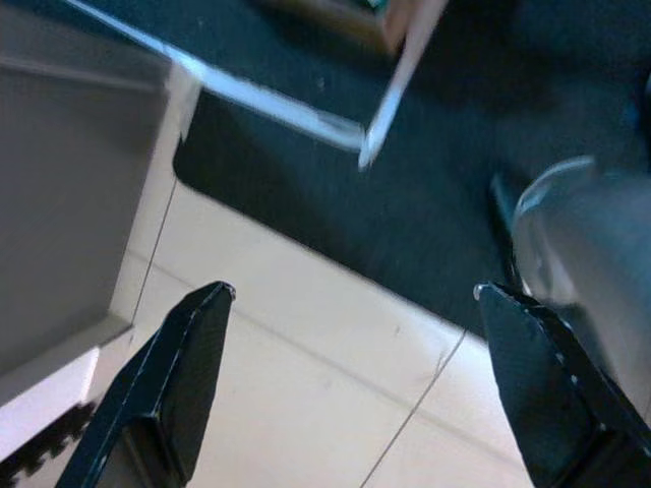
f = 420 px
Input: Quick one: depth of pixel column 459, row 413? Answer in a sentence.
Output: The picture puts pixel column 459, row 413 at a depth of 72.0 centimeters.
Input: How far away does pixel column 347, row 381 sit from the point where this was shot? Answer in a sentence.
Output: The z-distance from the camera to pixel column 347, row 381 is 75.4 centimeters.
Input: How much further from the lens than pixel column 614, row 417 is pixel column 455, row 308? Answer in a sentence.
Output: Relative to the camera, pixel column 455, row 308 is deeper than pixel column 614, row 417 by 60.0 centimeters.
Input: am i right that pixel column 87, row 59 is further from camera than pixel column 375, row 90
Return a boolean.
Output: false
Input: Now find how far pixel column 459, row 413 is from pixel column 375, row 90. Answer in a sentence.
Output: The direct distance between pixel column 375, row 90 and pixel column 459, row 413 works out to 55.5 centimeters.
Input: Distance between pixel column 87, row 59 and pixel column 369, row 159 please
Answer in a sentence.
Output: Pixel column 87, row 59 and pixel column 369, row 159 sit about 38.5 centimeters from each other.
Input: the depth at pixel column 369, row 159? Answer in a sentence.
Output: Pixel column 369, row 159 appears at a camera distance of 63.1 centimeters.
